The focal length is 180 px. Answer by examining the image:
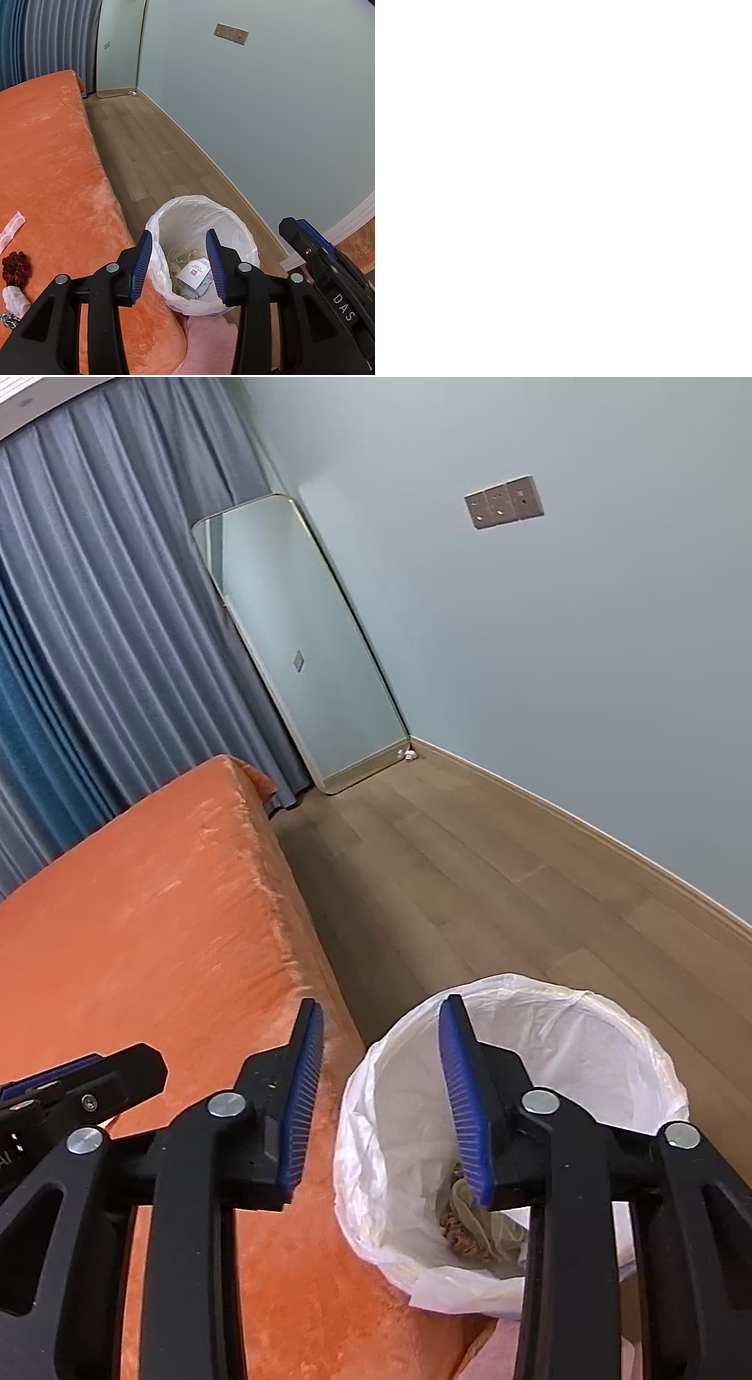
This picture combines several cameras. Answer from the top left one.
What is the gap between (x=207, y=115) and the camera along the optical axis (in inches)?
44.99

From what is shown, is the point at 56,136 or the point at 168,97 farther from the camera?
the point at 168,97

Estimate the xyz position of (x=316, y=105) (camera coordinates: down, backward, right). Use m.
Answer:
(-0.361, -0.570, 0.581)

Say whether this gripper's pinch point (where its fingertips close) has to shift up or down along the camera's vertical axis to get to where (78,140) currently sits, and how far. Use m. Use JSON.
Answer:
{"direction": "up", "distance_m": 0.188}

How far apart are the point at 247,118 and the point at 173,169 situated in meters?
0.58

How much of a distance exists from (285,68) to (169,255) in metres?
0.94

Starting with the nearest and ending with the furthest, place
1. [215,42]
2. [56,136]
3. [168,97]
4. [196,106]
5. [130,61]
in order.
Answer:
[56,136] → [215,42] → [196,106] → [168,97] → [130,61]

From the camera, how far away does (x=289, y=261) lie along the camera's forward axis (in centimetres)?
89.4

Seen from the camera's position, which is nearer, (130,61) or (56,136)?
(56,136)

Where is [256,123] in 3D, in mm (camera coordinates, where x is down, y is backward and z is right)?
(-342, -873, 380)

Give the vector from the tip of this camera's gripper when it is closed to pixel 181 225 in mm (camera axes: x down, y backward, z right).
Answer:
(65, -328, -9)

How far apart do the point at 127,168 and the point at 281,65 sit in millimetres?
1078

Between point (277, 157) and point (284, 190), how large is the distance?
18.4 centimetres

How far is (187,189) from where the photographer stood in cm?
111.9

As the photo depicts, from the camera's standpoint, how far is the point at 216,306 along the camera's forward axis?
0.27 m

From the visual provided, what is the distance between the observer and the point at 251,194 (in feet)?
3.47

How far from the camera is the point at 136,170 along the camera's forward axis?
3.606ft

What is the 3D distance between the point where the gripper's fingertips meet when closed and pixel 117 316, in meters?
0.08

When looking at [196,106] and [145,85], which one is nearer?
[196,106]

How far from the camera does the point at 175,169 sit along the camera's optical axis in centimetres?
120.3

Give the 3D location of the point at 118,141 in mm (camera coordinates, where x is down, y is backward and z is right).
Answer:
(-346, -1238, -513)

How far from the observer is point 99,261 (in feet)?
0.95

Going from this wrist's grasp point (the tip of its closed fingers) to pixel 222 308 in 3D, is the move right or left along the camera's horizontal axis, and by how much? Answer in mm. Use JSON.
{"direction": "right", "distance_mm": 74}

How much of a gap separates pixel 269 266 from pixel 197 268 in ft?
2.21

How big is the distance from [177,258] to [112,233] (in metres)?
0.23

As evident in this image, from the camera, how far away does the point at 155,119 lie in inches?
60.81

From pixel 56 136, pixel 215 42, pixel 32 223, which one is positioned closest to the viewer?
pixel 32 223
